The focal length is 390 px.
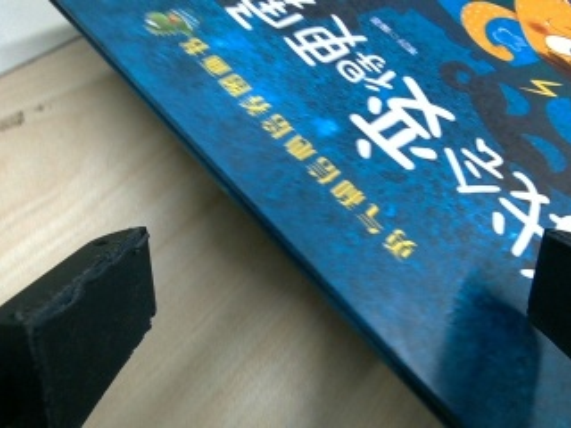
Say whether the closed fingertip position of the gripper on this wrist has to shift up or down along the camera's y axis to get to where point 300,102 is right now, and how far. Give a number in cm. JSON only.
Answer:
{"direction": "up", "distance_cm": 4.1}

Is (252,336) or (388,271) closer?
(388,271)

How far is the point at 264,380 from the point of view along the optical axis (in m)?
0.122

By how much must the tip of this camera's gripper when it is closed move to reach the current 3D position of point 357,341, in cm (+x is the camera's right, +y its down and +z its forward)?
(0.9, 3.7, 2.0)

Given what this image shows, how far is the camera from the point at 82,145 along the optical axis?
14.8 cm

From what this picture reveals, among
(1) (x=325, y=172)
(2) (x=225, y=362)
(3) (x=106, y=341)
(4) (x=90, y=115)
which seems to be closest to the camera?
(3) (x=106, y=341)

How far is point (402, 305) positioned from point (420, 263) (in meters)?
0.012

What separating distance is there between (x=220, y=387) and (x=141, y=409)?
2.2cm

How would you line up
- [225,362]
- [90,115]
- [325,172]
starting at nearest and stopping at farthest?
[325,172] < [225,362] < [90,115]

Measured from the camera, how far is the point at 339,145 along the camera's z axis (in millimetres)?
106

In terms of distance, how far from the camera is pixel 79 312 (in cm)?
6.2

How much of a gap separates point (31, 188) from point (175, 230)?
0.165 ft

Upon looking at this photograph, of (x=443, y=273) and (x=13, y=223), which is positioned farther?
(x=13, y=223)

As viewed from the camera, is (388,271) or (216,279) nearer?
(388,271)

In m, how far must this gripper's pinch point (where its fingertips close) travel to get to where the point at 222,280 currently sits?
0.046

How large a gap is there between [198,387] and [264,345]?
23mm

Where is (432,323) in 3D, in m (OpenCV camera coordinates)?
(0.032, 0.024, 0.082)

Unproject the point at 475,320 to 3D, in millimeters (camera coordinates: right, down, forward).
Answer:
(42, 24, 84)

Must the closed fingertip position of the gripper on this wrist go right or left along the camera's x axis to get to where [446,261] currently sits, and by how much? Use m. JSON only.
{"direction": "right", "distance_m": 0.023}

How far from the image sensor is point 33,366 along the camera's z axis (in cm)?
5.4

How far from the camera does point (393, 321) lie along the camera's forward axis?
0.081 meters

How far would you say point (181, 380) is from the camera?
0.117 meters

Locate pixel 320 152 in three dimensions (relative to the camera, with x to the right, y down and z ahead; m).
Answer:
(0.009, -0.016, 0.104)

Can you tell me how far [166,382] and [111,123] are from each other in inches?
3.90

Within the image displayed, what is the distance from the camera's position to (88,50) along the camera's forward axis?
17.0 cm

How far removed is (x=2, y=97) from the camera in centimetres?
15.1
